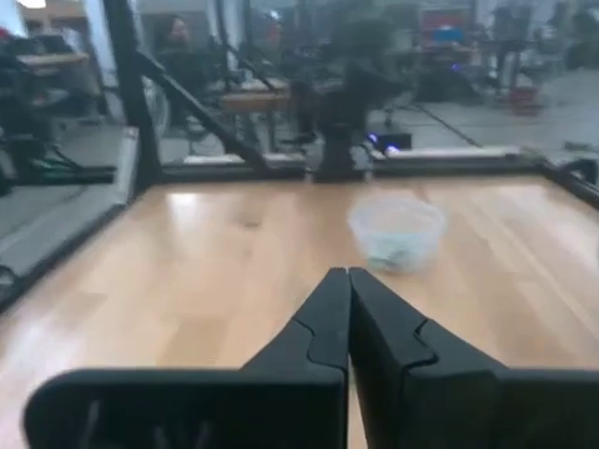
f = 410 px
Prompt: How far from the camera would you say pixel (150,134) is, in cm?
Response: 73.6 cm

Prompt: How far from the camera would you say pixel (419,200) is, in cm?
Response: 63.6 cm

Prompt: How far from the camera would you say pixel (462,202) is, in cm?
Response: 61.8 cm

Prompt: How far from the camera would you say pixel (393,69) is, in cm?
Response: 55.8 cm

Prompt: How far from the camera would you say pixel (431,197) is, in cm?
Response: 64.5 cm

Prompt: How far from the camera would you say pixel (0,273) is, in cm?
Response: 43.8 cm

